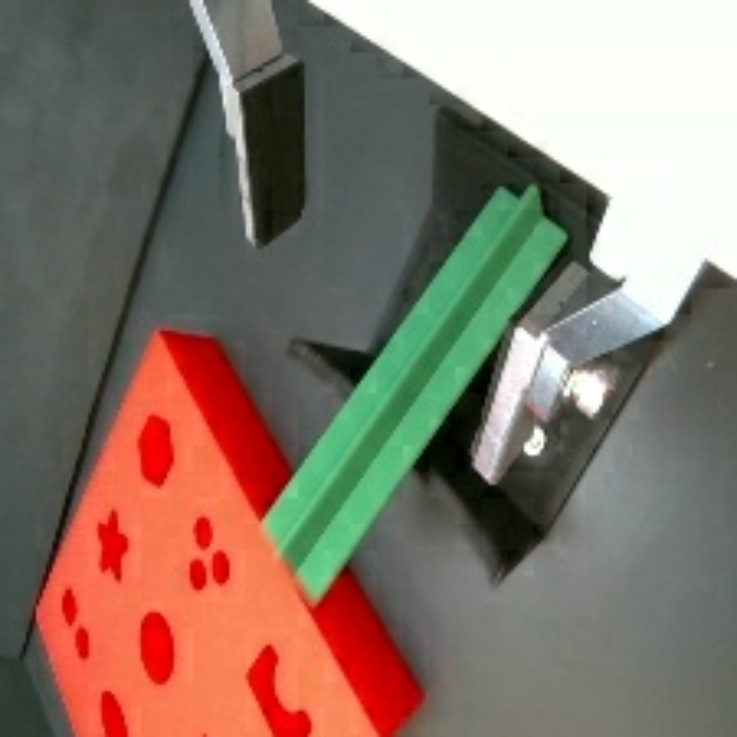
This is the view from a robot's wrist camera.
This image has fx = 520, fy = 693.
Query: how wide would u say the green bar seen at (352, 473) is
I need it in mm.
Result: 33 millimetres
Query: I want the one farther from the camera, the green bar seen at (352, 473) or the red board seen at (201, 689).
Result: the red board
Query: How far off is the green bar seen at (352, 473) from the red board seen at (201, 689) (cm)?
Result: 17.5 centimetres
